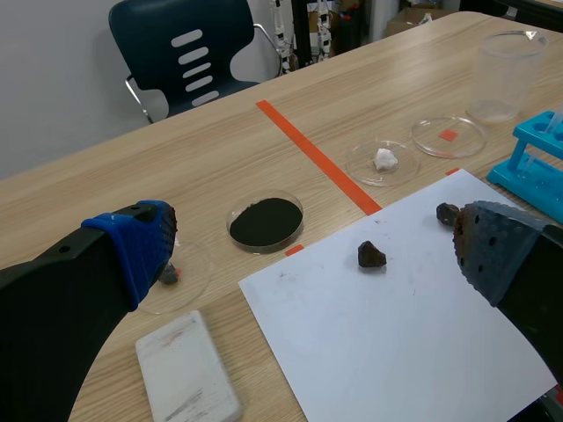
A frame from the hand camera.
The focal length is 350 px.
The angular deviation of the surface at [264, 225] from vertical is 87 deg.
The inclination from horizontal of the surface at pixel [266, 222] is 2 deg.
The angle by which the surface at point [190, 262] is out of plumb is 89 deg.
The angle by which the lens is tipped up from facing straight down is 45 deg.
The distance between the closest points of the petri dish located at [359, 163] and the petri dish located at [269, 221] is 8.0 cm.
